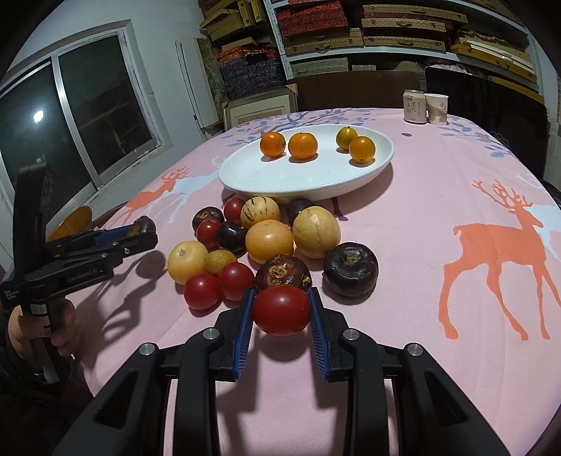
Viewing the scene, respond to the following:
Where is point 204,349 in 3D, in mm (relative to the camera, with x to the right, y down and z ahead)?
(-28, 40, 67)

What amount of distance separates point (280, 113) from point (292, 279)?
1503 millimetres

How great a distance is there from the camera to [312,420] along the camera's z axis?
8.7 cm

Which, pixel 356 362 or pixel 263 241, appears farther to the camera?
pixel 263 241

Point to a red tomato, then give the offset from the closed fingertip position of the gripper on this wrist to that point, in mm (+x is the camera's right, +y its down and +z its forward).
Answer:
[281, 310], offset (-2, -1, -25)

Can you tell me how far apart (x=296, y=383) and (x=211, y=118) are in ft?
6.151

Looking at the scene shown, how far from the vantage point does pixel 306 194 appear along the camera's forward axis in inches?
8.15

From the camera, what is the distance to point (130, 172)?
1089mm

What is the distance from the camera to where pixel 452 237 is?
0.157 metres

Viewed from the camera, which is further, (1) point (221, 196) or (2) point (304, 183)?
(1) point (221, 196)

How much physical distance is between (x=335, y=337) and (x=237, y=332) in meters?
0.039

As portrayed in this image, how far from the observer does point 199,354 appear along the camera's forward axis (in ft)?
0.207

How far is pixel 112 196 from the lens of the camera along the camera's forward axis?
100.7 centimetres

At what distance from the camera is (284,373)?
0.115 metres

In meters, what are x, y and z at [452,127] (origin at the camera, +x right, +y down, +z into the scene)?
(0.449, -0.294, 0.377)

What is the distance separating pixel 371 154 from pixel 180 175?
1.270 feet

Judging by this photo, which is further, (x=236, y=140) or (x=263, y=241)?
(x=236, y=140)

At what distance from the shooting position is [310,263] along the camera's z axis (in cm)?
17.9
